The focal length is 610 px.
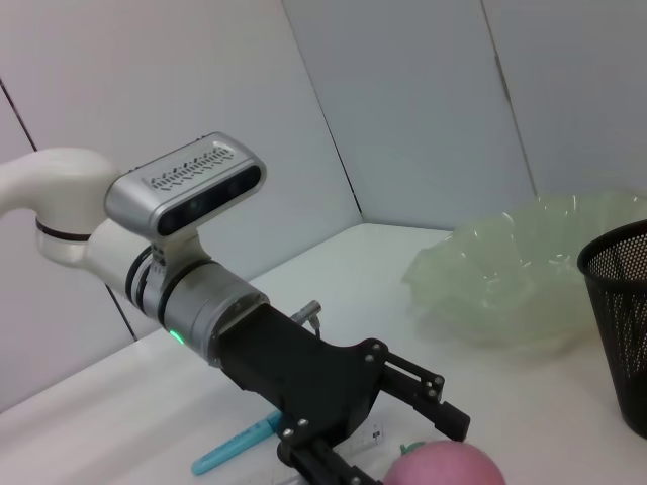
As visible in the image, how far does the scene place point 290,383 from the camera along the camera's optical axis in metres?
0.35

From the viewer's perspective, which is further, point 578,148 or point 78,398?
point 78,398

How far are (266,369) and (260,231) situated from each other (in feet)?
1.98

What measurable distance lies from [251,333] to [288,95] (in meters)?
0.63

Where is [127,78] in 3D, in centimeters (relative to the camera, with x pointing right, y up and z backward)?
(-27.3, 22.4, -83.4)

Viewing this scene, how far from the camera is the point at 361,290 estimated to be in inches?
28.70

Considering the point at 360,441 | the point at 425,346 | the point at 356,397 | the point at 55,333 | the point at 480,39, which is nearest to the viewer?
the point at 356,397

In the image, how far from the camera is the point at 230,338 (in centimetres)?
38.1

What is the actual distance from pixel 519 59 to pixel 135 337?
62.4cm

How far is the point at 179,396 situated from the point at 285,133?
1.520ft

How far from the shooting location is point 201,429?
1.815ft

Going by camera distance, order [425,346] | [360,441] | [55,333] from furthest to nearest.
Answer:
[55,333], [425,346], [360,441]

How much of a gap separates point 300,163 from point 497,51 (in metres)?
0.42

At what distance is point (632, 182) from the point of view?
0.54 m

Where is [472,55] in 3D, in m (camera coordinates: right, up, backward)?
(0.147, 0.196, -0.638)

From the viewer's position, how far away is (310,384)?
343 mm

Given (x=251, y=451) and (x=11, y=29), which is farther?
(x=11, y=29)

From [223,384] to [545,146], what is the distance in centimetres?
40.1

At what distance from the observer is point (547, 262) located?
59.6 centimetres

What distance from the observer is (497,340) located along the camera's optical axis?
1.671ft

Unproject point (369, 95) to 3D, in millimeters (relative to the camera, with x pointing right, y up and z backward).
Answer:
(53, 204, -840)

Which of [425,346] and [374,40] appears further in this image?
[374,40]

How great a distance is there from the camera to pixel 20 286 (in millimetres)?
802
